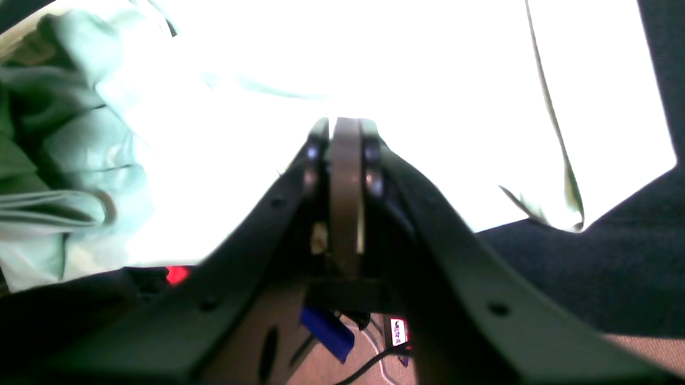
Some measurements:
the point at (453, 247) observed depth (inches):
2.8
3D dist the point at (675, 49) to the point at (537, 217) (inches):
3.6
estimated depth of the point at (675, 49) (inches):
5.9
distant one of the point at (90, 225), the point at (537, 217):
point at (90, 225)
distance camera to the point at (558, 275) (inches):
7.2
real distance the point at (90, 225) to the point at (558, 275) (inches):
10.9
